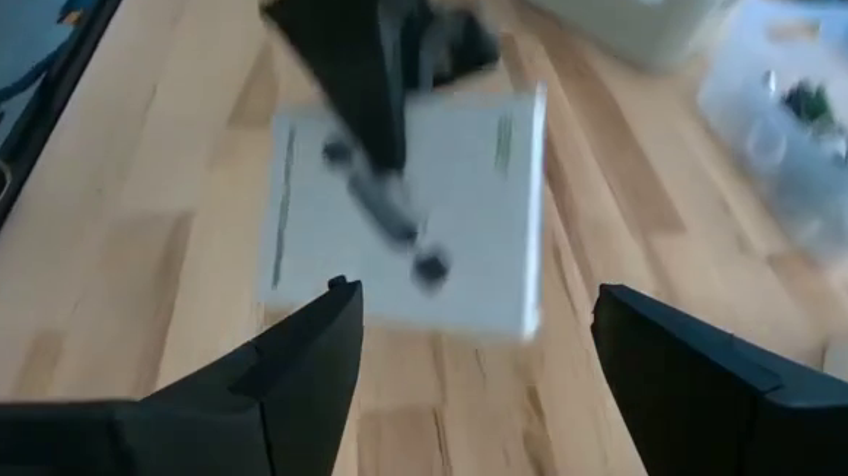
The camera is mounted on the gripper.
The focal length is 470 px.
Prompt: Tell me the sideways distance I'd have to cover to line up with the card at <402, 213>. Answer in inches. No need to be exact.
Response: left by 1

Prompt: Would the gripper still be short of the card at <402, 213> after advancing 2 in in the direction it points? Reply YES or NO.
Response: YES.

